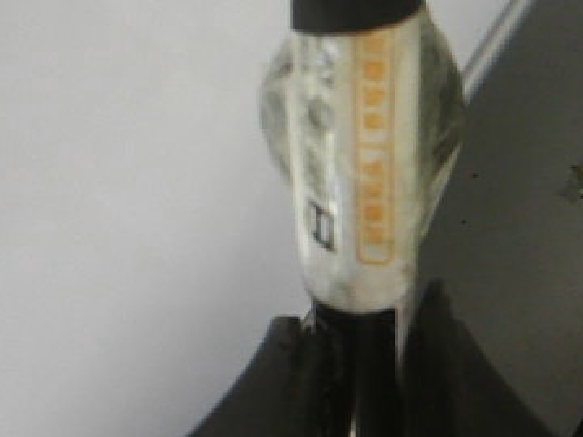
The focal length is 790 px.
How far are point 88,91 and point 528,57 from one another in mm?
880

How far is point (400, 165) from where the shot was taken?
0.10 meters

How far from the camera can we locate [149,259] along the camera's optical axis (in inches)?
13.26

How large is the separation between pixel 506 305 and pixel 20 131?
833 millimetres

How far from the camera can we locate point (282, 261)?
382 millimetres

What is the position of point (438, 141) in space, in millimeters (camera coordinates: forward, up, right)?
(108, 11, 20)

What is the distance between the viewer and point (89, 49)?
0.30 metres

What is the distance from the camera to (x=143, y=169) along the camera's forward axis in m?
0.32

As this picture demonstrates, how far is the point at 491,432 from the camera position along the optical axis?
8.7 centimetres

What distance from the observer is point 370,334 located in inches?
4.54

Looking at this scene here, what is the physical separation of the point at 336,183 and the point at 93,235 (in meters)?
0.23

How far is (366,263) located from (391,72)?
27 millimetres

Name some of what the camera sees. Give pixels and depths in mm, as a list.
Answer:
- board [46, 169]: 304 mm
- black marker [361, 169]: 103 mm

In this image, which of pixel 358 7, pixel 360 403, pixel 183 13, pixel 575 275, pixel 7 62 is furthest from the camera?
pixel 575 275

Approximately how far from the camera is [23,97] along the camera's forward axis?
11.51 inches

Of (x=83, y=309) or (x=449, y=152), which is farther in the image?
(x=83, y=309)

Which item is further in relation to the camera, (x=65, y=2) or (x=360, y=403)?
(x=65, y=2)

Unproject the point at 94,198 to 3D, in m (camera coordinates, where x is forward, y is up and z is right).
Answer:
(0.316, 0.008, -0.075)
